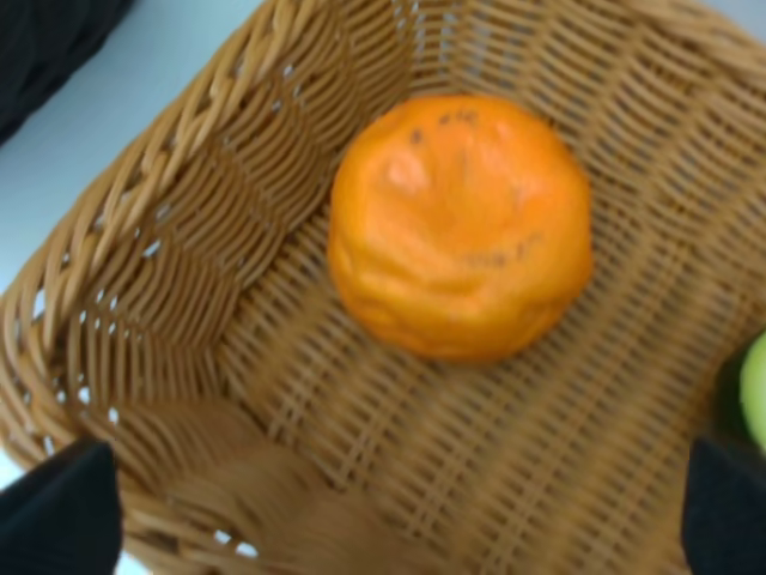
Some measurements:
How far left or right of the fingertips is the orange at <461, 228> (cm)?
right 1.4
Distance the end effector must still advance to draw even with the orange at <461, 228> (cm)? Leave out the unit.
6.3
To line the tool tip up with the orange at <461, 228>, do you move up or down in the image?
up
